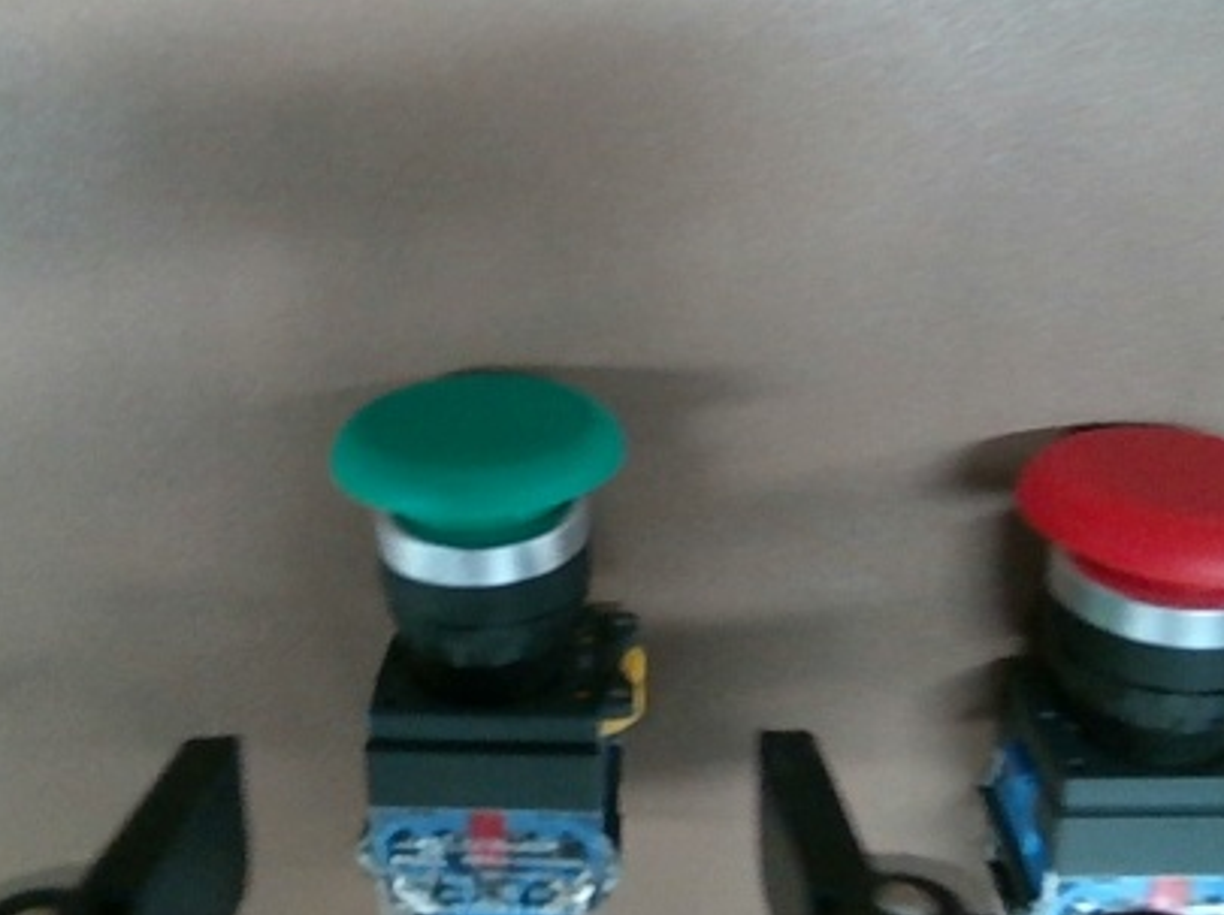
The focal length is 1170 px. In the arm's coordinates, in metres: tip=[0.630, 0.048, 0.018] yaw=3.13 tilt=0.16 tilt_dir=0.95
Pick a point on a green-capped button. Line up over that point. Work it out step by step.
Green-capped button: at (479, 635)
Going straight down, the gripper lands at: (498, 777)
Gap right in the image ≈ -0.001 m
Gap up in the image ≈ 0.023 m
Image right, in the arm's axes = (cos(yaw), sin(yaw)) = (cos(3.13), sin(3.13)) = (-1.000, 0.012)
Image up, in the arm's axes = (-sin(yaw), cos(yaw)) = (-0.012, -1.000)
Move = gap right · image right + gap up · image up = -0.001 · (-1.000, 0.012) + 0.023 · (-0.012, -1.000) = (0.001, -0.023) m
Target = tip + move = (0.630, 0.048) + (0.001, -0.023) = (0.631, 0.025) m
Distance to move = √(0.001² + (-0.023)²) = 0.023 m
Already lined up (within 0.02 m)? 0.023 ≥ 0.02, so no
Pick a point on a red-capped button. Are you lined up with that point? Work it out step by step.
Red-capped button: at (1174, 620)
Going straight down, the gripper lands at: (498, 777)
Gap right in the image ≈ 0.086 m
Gap up in the image ≈ 0.029 m
Image right, in the arm's axes = (cos(yaw), sin(yaw)) = (cos(3.13), sin(3.13)) = (-1.000, 0.012)
Image up, in the arm's axes = (-sin(yaw), cos(yaw)) = (-0.012, -1.000)
Move = gap right · image right + gap up · image up = 0.086 · (-1.000, 0.012) + 0.029 · (-0.012, -1.000) = (-0.086, -0.028) m
Target = tip + move = (0.630, 0.048) + (-0.086, -0.028) = (0.544, 0.020) m
Distance to move = √((-0.086)² + (-0.028)²) = 0.090 m
Lined up (within 0.02 m)? 0.090 ≥ 0.02, so no
